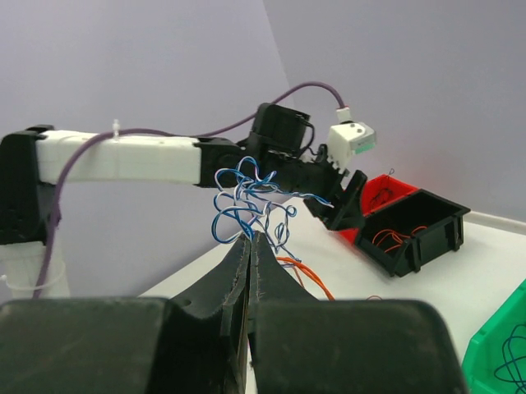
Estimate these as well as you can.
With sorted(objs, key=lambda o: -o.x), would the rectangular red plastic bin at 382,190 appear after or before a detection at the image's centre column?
before
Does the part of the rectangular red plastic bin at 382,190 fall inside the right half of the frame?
yes
